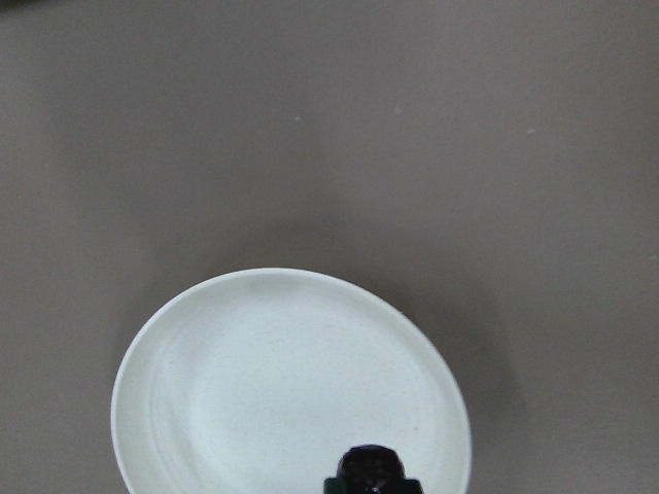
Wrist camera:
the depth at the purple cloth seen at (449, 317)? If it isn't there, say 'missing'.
missing
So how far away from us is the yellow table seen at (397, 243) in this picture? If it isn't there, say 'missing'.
missing
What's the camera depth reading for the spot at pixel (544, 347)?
Roughly 26.3 cm.
